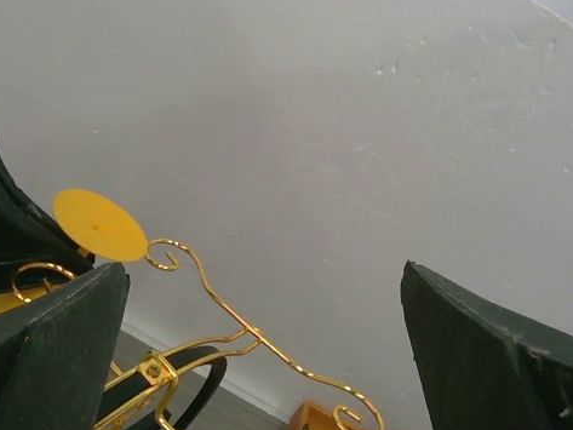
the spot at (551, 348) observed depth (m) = 0.081
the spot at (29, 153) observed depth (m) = 0.595
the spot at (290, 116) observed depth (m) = 0.522
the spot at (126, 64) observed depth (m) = 0.531
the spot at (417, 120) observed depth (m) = 0.499
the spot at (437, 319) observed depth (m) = 0.118
